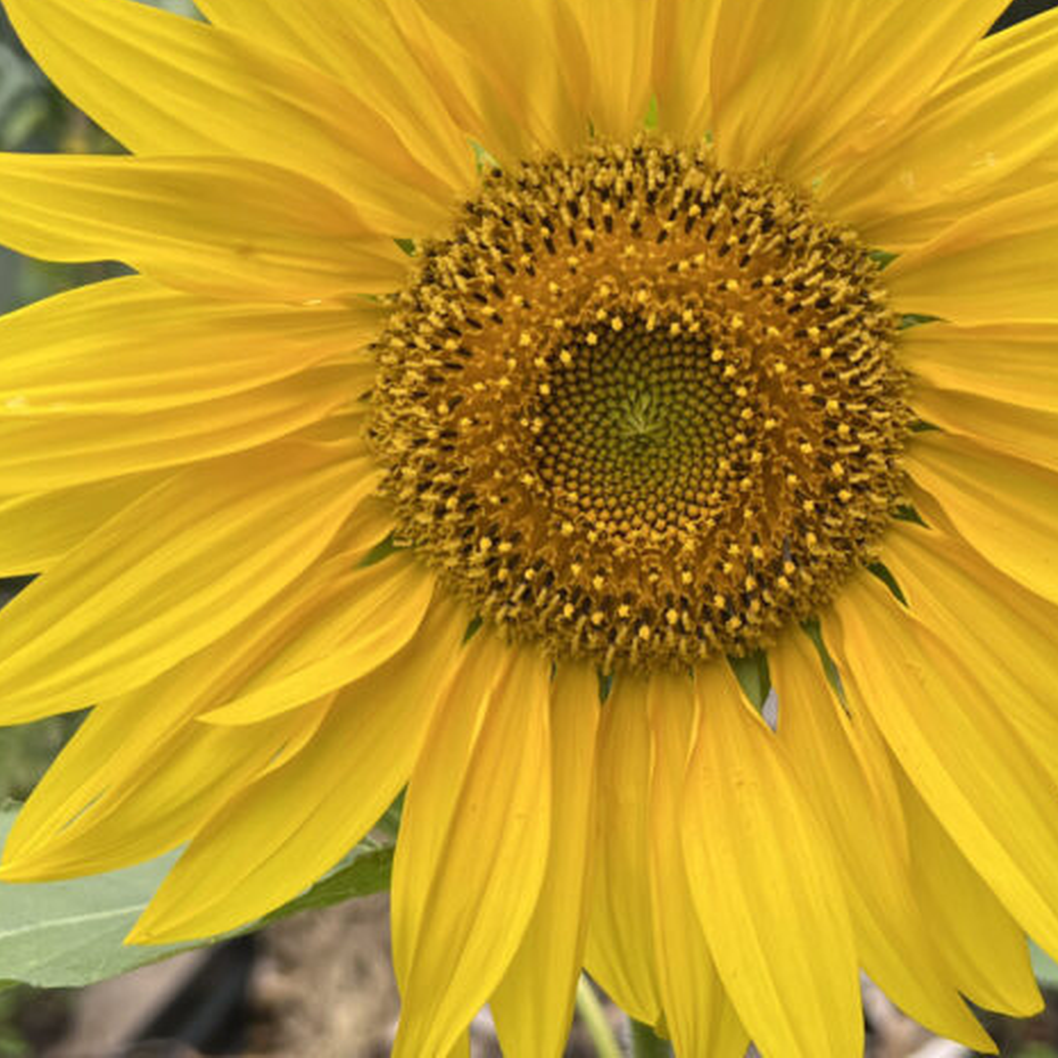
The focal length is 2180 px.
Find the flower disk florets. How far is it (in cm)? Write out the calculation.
Position in the image: (640, 408)
Opposite edges: (394, 303), (890, 510)
Size in pixels = √((890 − 394)² + (510 − 303)²) = 537 px
True size ≈ 7.7 cm
Distance = focal length × true size / size in pixels = 2180 × 7.7 / 537 = 31.3 cm
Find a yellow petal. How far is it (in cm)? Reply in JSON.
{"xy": [162, 219], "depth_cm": 27.8}
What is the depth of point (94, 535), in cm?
28.4
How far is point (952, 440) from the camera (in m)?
0.304
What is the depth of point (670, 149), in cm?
30.3
